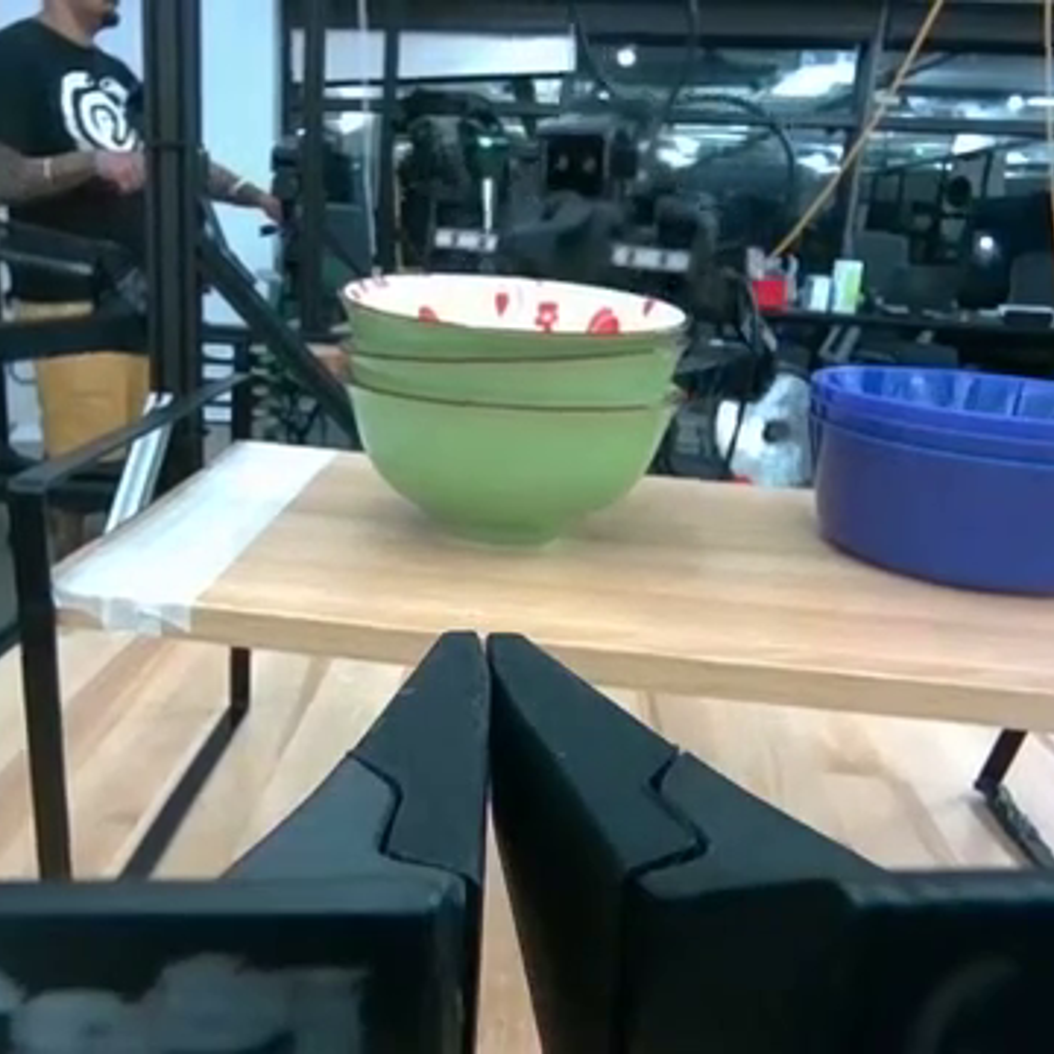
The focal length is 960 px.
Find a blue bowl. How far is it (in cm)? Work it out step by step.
Location: (967, 522)
Endpoints: (982, 590), (997, 462)
Apparent span = sqrt((997 - 982)^2 + (590 - 462)^2) = 129 px
Actual span: about 4.2 cm
Depth = focal length * actual span / apparent span = 960 * 4.2 / 129 = 31.3 cm
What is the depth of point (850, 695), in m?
0.254
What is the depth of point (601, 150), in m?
0.591
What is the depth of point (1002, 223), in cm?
313.4
